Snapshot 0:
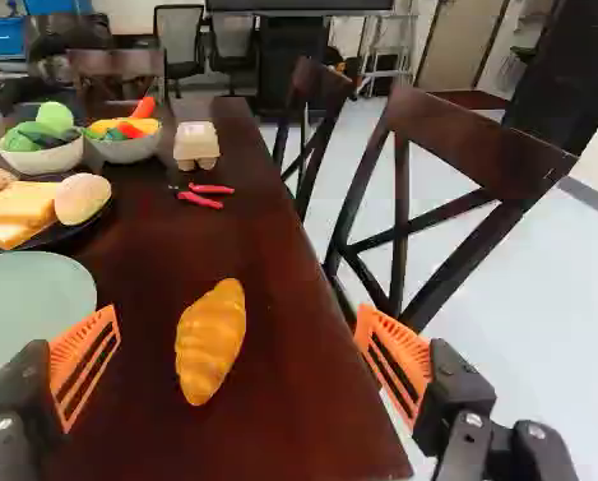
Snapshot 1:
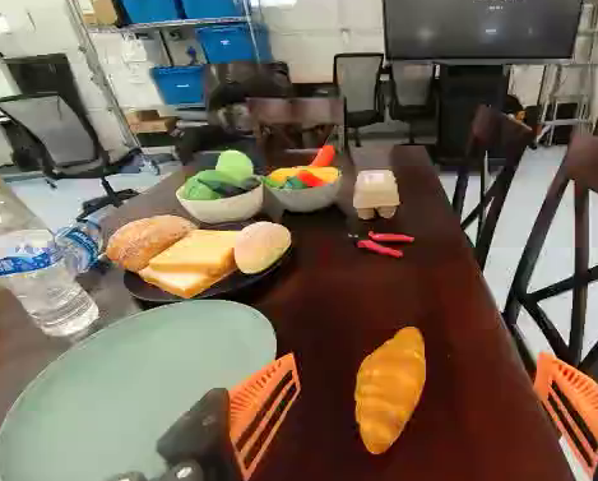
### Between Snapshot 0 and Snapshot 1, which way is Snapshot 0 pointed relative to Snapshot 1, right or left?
right

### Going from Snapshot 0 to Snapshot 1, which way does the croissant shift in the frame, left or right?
right

